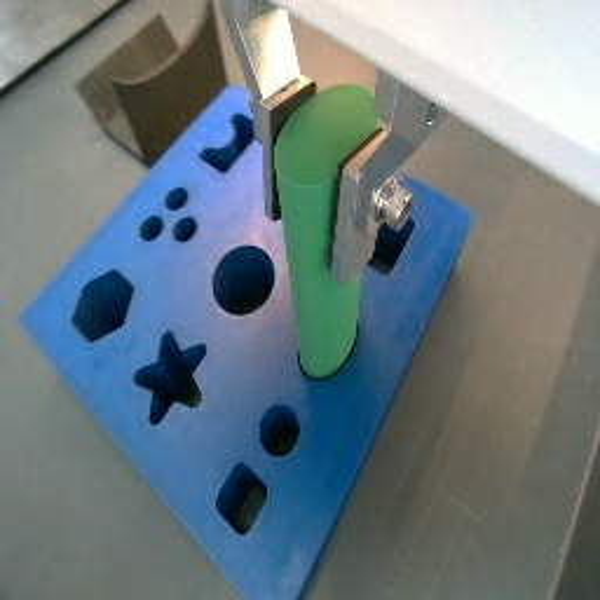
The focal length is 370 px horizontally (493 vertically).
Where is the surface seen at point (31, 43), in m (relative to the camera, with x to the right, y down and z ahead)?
(-0.327, -0.244, 0.456)

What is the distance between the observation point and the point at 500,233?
1.040 feet

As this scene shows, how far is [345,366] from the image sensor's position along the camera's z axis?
0.735ft

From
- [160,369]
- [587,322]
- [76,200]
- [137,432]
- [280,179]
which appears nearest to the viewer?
[280,179]

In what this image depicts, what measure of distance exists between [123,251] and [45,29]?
356mm

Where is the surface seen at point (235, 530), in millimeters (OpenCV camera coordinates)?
(-30, 90, 192)

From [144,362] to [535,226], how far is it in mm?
328

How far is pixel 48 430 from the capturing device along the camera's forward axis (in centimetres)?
27.3

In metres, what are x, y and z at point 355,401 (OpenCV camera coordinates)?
(0.036, 0.044, 0.215)

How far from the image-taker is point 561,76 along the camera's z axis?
6.1 centimetres

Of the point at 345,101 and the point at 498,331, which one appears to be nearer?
the point at 345,101

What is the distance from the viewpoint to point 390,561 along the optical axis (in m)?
0.225

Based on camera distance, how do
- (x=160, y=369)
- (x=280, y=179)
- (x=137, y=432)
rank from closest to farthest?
(x=280, y=179) → (x=137, y=432) → (x=160, y=369)

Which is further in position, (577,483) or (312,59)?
(312,59)

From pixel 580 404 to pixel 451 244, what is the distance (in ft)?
0.407

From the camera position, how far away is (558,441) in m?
0.246

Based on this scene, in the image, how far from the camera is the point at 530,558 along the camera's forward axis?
22.0cm

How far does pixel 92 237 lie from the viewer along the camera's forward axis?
10.97 inches

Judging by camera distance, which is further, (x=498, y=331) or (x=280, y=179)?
(x=498, y=331)

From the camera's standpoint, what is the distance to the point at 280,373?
0.225 m

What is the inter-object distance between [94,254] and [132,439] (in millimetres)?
118

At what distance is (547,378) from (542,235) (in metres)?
0.103

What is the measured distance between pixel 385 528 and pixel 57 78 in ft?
1.716
